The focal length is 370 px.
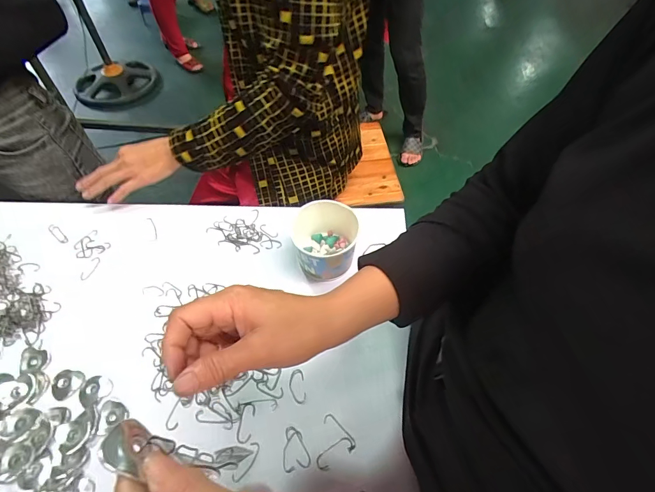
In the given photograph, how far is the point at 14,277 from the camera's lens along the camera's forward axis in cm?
53.3

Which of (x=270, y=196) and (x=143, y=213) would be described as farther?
(x=270, y=196)

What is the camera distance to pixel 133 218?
59.9 cm

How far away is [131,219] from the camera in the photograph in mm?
597

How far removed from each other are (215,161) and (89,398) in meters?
0.37

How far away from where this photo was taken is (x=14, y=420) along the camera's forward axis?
0.41 m

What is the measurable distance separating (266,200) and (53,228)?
0.35 metres

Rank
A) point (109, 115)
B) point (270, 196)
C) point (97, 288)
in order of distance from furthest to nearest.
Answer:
1. point (109, 115)
2. point (270, 196)
3. point (97, 288)

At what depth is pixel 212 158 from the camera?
1.933 feet

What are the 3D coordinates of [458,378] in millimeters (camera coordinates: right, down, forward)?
(108, 109, 310)

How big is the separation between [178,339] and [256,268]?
30.2 centimetres

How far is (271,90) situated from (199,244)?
251 millimetres

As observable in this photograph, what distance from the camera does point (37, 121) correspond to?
2.313 ft

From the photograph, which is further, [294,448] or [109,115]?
[109,115]

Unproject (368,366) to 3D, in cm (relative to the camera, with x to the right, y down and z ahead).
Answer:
(4.8, 14.1, 43.8)

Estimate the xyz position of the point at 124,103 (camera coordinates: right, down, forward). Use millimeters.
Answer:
(-1270, -891, 2284)

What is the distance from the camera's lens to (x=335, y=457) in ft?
1.32

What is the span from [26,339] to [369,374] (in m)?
0.44

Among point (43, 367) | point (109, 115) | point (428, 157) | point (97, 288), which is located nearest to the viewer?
point (43, 367)

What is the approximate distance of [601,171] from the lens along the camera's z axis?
0.18 m

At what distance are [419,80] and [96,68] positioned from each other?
1.95 meters

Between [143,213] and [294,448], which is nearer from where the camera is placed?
[294,448]

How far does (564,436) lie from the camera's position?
0.21 m
